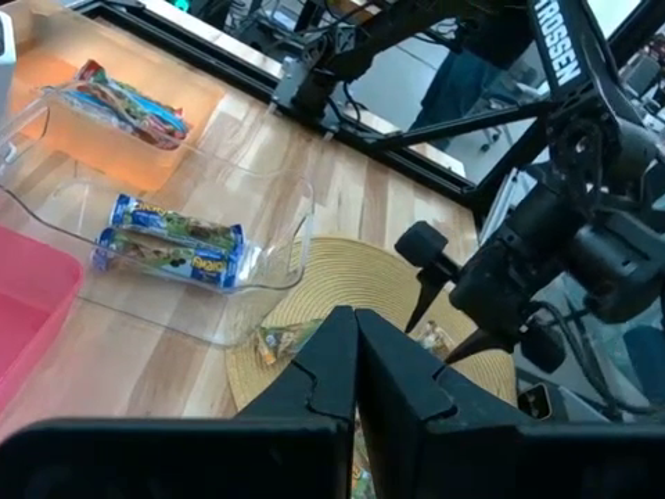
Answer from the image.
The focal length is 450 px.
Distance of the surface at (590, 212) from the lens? around 36.6 cm
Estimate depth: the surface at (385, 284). around 58.7 cm
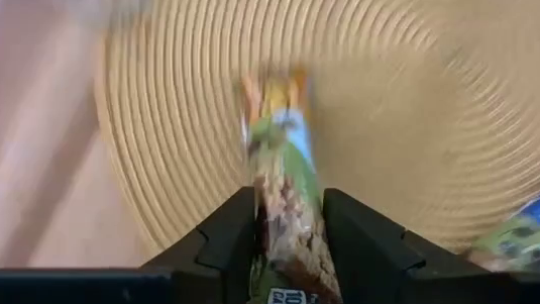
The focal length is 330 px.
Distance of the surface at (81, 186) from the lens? around 18.1 cm
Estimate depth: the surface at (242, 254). around 8.0 cm
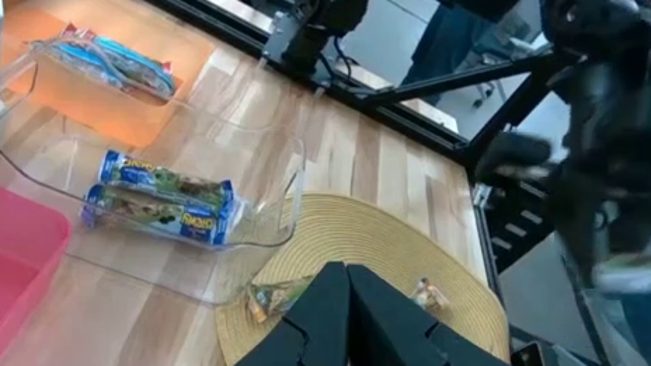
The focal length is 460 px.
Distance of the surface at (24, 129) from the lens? around 44.3 cm
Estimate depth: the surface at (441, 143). around 87.3 cm
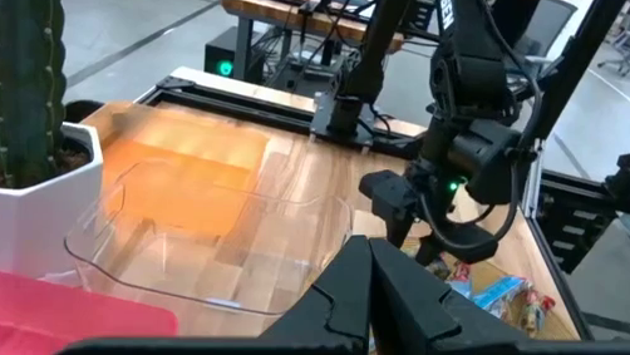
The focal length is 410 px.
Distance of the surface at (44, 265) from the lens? around 41.4 cm
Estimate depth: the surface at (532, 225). around 71.9 cm
